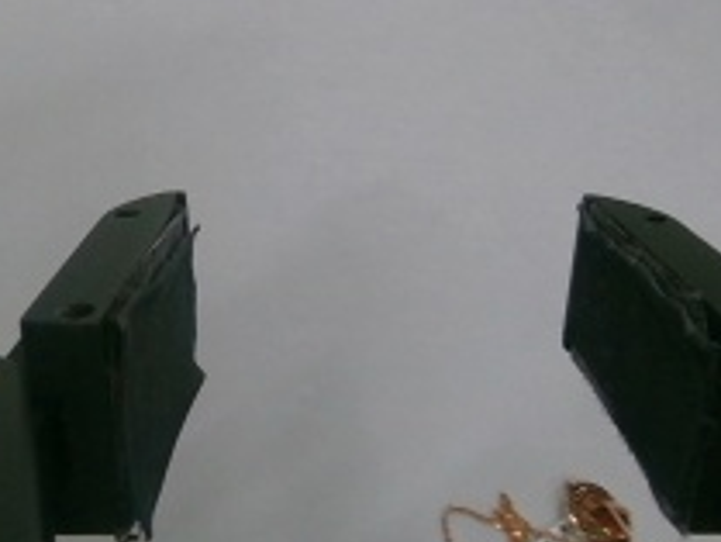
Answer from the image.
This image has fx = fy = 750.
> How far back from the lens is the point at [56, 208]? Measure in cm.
16.2
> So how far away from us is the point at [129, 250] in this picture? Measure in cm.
8.9
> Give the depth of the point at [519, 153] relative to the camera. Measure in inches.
7.8
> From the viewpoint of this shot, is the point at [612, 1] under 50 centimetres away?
yes
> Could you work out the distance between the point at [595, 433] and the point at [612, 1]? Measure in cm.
13.8
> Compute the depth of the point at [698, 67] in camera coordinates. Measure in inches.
9.0
